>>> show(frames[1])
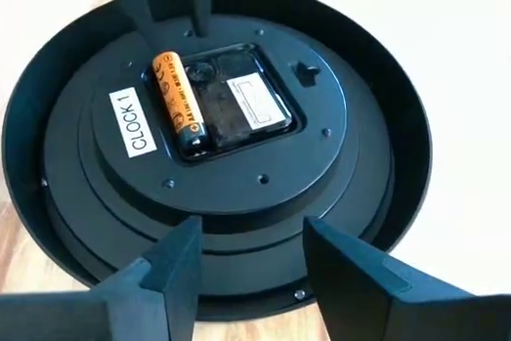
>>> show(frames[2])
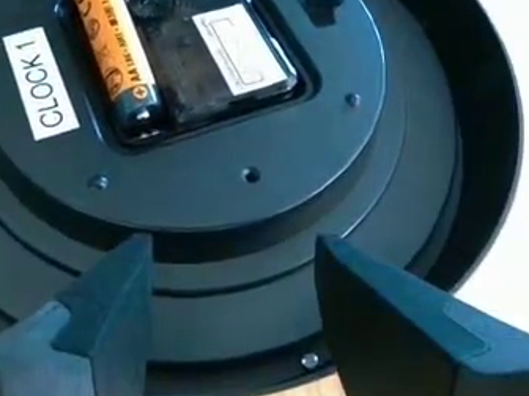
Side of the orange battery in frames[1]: left.
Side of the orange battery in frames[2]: left.
